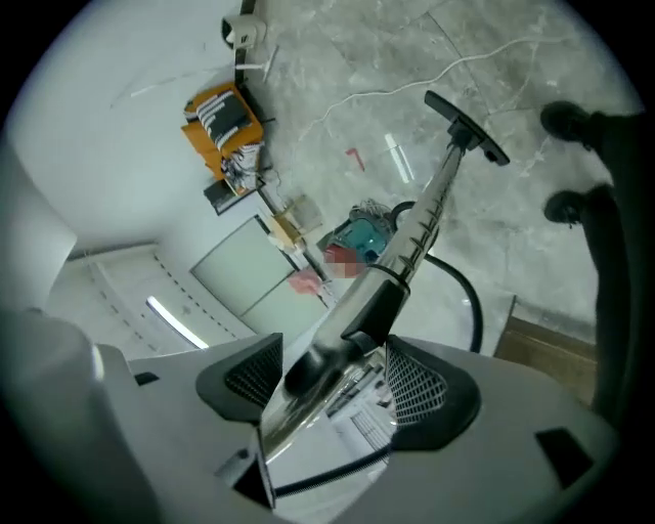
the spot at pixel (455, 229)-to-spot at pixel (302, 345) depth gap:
3.93 m
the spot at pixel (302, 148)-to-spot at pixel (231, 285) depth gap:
2.47 m
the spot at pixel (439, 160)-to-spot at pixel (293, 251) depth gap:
3.05 m
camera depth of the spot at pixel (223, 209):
2.50 m
